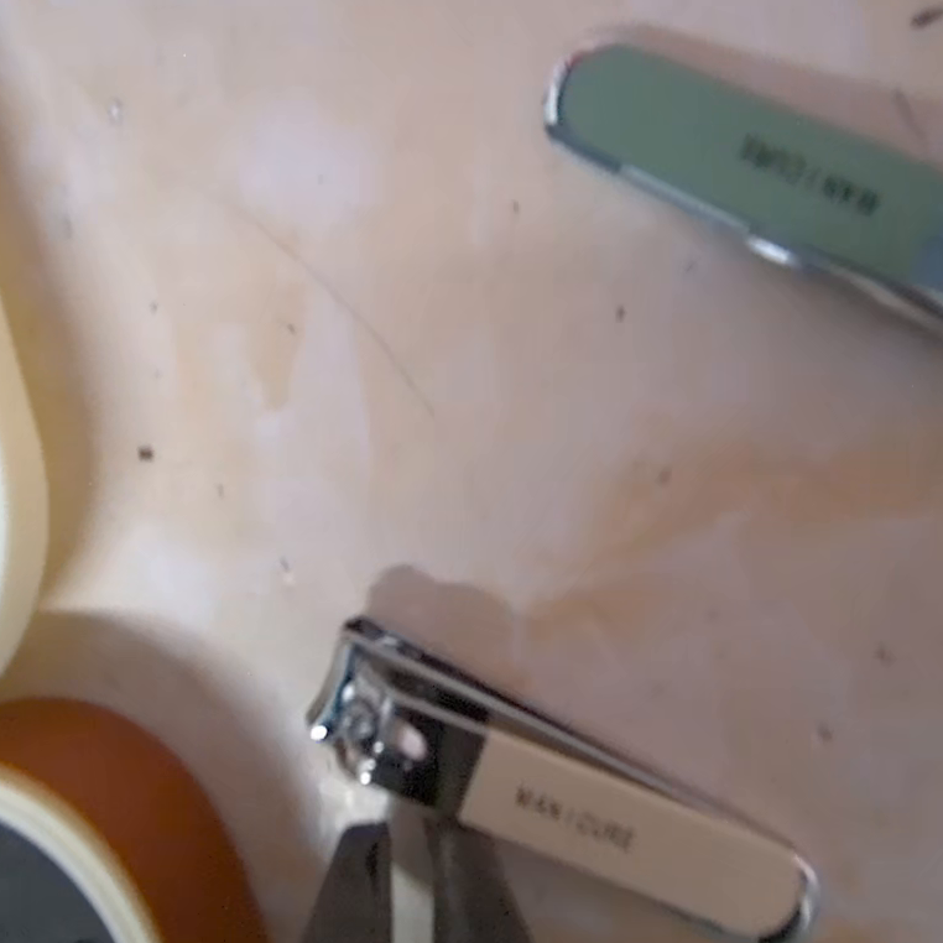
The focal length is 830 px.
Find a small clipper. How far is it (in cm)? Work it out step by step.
Position in the image: (423, 728)
Edges: (537, 850), (593, 744)
Span in pixels = sqrt((593 - 537)**2 + (850 - 744)**2) = 120 px
True span ~ 1.4 cm
Distance = focal length * true span / span in pixels = 830 * 1.4 / 120 = 9.7 cm
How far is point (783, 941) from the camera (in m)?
0.094
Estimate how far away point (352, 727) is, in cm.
10.4
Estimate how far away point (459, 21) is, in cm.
9.8
